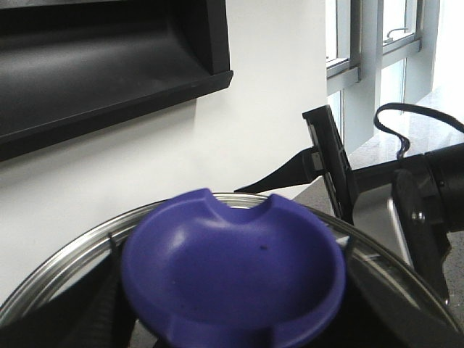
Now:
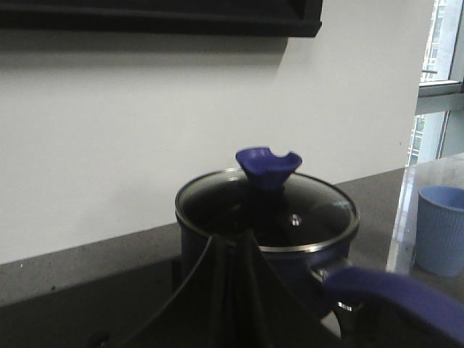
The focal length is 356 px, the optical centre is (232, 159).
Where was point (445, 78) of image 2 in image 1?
[334, 58]
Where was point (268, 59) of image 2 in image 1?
[182, 116]
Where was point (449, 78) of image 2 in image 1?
[337, 56]
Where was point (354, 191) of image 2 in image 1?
hidden
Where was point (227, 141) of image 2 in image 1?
hidden
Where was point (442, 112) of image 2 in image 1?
[338, 90]
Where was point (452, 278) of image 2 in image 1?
hidden
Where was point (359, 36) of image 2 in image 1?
[266, 64]
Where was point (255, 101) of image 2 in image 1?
[178, 163]
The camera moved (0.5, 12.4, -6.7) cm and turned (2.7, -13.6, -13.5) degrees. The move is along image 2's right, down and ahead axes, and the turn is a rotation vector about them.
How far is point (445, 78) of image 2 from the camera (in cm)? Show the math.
In image 1: (334, 58)
Lens distortion: small
Corrected for the turn = (334, 58) rotated by (-2.7, 13.6, 13.5) degrees = (454, 105)
Shift in y = 105 - 78 = 27 px
Pixels from centre = 105 - 159 = -54 px
Depth = (focal length * move down - pixels from centre * move ahead) / shift = (356 * 12.4 - (-54) * (-6.7)) / 27 = (4414.4 - 361.8) / 27 = 4052.6 / 27 = 150.1 cm
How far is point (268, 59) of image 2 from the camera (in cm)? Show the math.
In image 1: (182, 116)
Lens distortion: small
Corrected for the turn = (182, 116) rotated by (-2.7, 13.6, 13.5) degrees = (276, 132)
Shift in y = 132 - 59 = 73 px
Pixels from centre = 132 - 159 = -27 px
Depth = (focal length * move down - pixels from centre * move ahead) / shift = (356 * 12.4 - (-27) * (-6.7)) / 73 = (4414.4 - 180.9) / 73 = 4233.5 / 73 = 58.0 cm
